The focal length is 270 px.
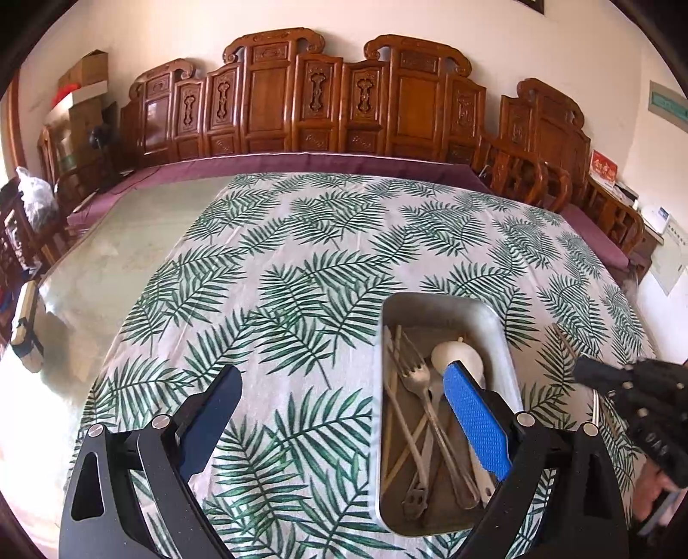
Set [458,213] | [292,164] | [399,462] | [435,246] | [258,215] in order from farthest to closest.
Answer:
[292,164] > [458,213] > [258,215] > [435,246] > [399,462]

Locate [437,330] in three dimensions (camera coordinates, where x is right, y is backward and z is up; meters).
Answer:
(0.103, -0.277, -0.042)

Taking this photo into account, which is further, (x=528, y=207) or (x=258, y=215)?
(x=528, y=207)

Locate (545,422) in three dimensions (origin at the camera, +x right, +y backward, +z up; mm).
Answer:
(219, -197, -140)

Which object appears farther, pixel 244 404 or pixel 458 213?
pixel 458 213

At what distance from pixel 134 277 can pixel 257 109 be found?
110.1 centimetres

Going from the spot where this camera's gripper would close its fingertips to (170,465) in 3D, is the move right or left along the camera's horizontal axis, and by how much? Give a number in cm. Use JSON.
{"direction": "left", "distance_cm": 4.8}

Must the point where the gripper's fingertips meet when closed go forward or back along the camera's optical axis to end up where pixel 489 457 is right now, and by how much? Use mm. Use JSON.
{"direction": "back", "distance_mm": 64}

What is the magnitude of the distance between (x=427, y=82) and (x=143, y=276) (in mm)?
1313

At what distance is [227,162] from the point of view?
3.313ft

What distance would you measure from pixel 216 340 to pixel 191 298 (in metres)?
0.084

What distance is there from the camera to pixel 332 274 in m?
0.340

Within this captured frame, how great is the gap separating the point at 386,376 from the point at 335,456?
8.5cm

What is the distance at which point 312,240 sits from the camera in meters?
0.394

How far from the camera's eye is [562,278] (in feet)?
1.224

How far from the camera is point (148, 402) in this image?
19.6 cm

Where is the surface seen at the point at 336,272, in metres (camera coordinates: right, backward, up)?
(-0.010, -0.344, 0.026)

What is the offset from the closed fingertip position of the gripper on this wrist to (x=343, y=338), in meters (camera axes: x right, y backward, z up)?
(0.000, -0.143, -0.013)

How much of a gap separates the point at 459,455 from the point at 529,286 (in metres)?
0.297

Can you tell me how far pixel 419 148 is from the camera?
107.7 cm

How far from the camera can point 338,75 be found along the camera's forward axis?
91.2 centimetres

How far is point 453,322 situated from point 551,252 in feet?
1.269

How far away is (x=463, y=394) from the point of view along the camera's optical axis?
9.5 centimetres

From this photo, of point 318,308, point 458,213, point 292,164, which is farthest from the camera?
point 292,164

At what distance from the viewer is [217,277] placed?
1.070 ft

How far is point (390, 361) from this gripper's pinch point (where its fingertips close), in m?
0.122

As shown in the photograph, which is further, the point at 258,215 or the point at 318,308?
the point at 258,215
